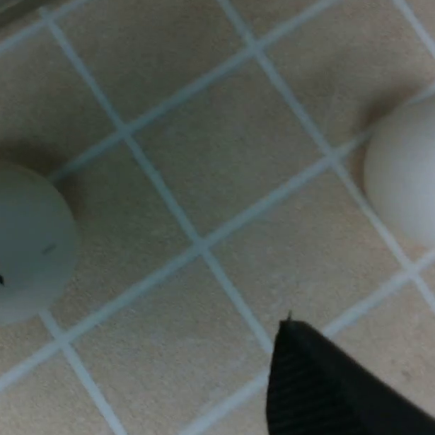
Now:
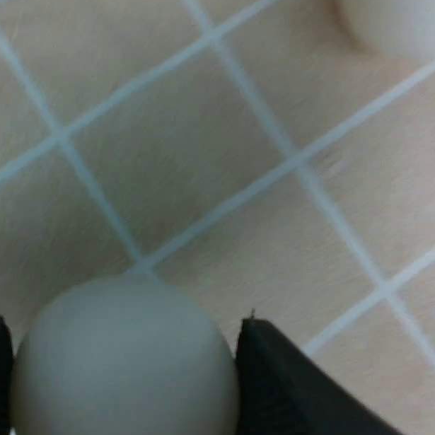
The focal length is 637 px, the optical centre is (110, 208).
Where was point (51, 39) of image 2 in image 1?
out of view
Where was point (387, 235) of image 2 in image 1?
out of view
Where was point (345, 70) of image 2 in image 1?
out of view
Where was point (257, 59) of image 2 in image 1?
out of view
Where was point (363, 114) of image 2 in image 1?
out of view
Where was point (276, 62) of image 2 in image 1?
out of view
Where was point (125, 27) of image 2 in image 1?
out of view
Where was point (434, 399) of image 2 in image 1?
out of view
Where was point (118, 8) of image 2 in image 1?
out of view
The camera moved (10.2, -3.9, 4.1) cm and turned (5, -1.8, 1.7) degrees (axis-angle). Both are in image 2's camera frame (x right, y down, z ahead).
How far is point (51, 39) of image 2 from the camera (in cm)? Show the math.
In image 1: out of view, so can't triangulate
Estimated depth: about 16.8 cm
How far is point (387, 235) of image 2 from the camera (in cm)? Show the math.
In image 1: out of view, so can't triangulate
Estimated depth: about 16.4 cm
